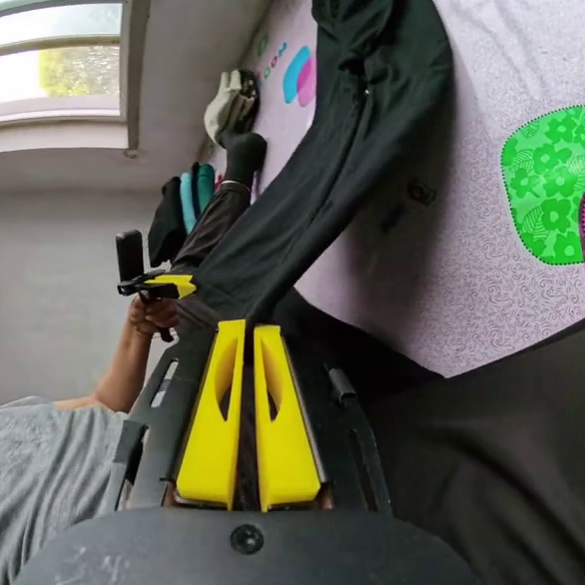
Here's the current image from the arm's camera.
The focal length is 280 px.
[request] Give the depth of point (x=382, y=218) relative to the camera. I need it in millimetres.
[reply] 383
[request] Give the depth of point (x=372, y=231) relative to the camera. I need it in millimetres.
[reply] 400
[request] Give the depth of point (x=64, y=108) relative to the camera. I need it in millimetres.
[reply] 1221
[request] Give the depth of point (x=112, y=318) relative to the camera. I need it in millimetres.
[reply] 1851
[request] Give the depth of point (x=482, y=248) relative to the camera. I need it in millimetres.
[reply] 261
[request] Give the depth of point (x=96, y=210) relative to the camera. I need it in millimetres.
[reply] 1820
